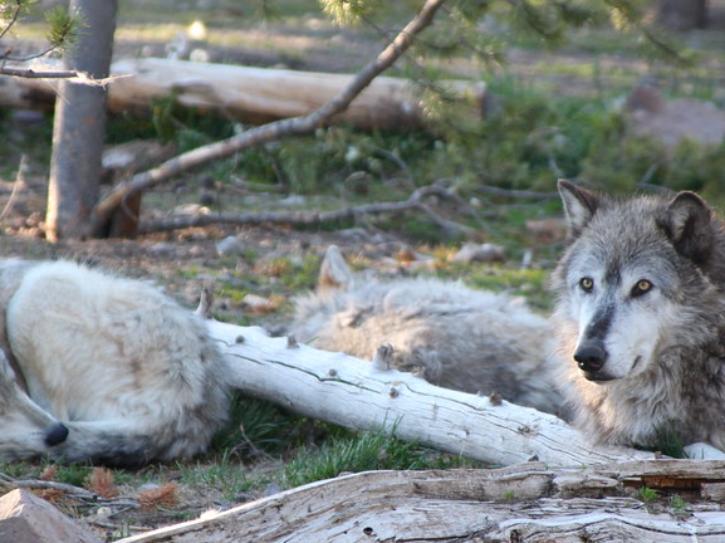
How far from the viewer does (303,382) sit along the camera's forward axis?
12381 millimetres

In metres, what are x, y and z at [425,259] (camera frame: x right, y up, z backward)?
(0.54, 0.10, -19.25)

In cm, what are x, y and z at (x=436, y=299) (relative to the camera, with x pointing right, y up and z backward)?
(45, -17, -1343)

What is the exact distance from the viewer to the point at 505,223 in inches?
839

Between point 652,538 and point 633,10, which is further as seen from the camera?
point 633,10

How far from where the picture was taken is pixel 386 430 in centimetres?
1143

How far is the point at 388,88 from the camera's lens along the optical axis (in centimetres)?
2292

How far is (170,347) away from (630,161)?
975 cm

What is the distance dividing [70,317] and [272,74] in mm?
9741

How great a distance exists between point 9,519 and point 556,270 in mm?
4310

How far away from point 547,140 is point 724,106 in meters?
3.04

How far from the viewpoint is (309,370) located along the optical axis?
12.3 m

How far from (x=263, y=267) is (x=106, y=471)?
6.96 metres

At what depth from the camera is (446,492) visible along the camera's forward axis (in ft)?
26.1

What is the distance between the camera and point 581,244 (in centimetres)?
1064

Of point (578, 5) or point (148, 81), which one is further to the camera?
point (148, 81)

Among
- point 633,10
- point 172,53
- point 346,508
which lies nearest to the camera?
point 346,508

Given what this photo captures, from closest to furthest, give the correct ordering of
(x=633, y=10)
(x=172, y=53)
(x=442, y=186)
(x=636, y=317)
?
(x=636, y=317) < (x=633, y=10) < (x=442, y=186) < (x=172, y=53)

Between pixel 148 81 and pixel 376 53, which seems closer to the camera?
pixel 148 81

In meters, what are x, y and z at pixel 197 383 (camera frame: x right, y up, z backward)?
(-0.94, -0.64, -12.63)

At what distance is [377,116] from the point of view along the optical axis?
909 inches

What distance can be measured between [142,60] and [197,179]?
1.56 meters

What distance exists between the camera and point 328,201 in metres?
22.0
